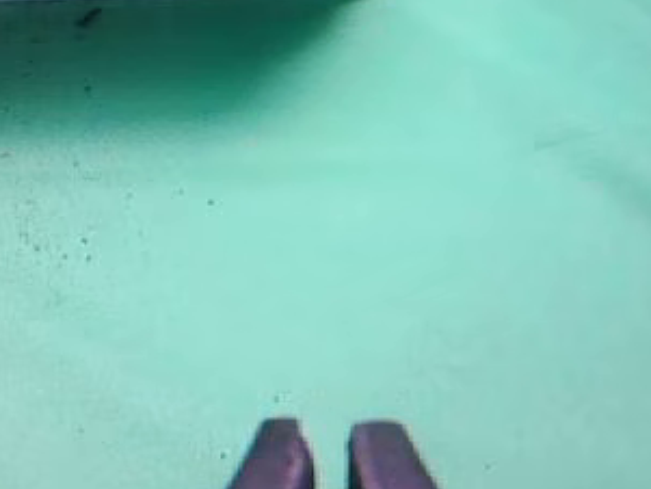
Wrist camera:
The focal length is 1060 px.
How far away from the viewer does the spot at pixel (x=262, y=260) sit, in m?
0.351
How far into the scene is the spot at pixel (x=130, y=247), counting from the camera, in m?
0.360
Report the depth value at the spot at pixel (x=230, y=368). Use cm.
31.6
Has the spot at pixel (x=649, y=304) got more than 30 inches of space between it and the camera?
nope
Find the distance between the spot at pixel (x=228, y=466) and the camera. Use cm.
29.0
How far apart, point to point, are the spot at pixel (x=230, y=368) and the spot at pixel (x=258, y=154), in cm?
10.6
